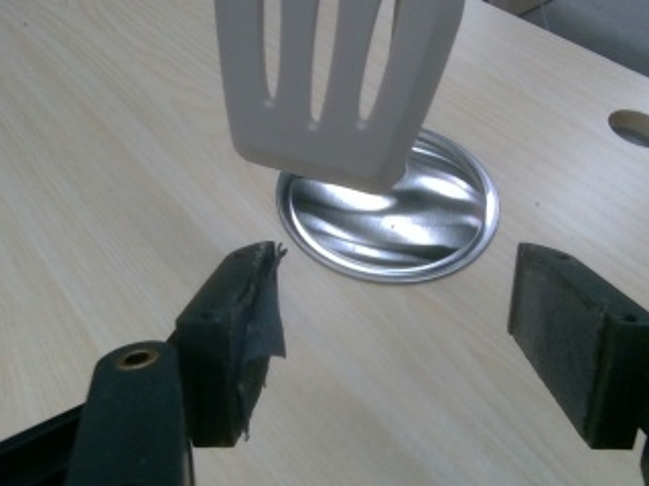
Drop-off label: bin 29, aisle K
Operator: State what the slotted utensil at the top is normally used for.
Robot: It is used for turning and lifting food while cooking.
Operator: How far does the point at [349, 148] lie from the point of view of this shot? Tell me briefly.
Robot: About 14 cm.
Operator: what depth is the spatula blade at [337, 86] at
Tell me briefly.
Robot: About 13 cm.
Operator: Estimate the true distance between the point at [349, 148] and the spatula blade at [337, 86]. Tell me briefly.
Robot: Around 2 cm.
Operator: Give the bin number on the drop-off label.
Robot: Bin 29
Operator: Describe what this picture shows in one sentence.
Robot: A pale slotted spatula and a shiny round metal object are seen on or above a light wood-look table, with dark gripper jaws in the foreground.
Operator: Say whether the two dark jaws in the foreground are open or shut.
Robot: They are open.
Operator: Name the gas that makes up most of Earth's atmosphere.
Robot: Nitrogen
Operator: What's the depth to the point at [426, 318]? Answer in a sentence.
Robot: I'd say 24 cm.
